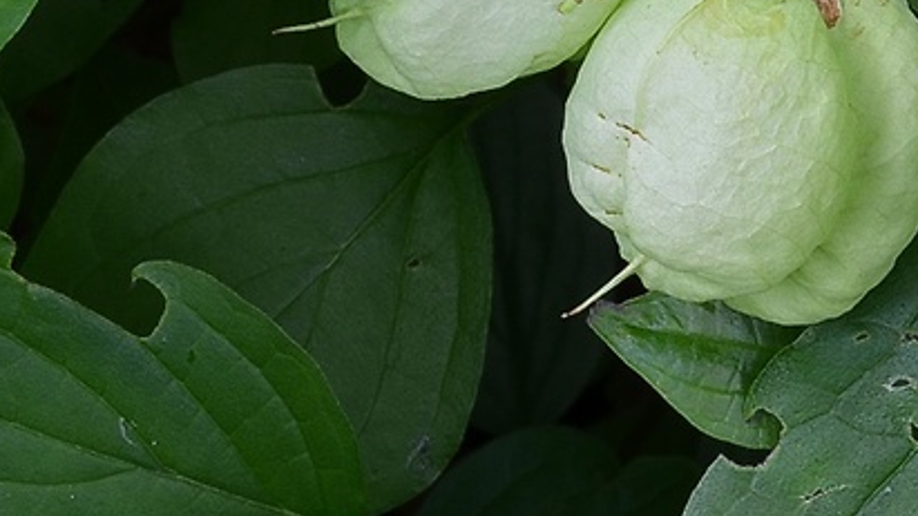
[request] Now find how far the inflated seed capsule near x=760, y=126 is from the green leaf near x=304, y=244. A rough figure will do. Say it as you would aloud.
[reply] seven centimetres
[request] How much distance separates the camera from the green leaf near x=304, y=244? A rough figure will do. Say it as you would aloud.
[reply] twenty-seven centimetres
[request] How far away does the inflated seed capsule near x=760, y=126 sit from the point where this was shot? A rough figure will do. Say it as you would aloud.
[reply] twenty-two centimetres
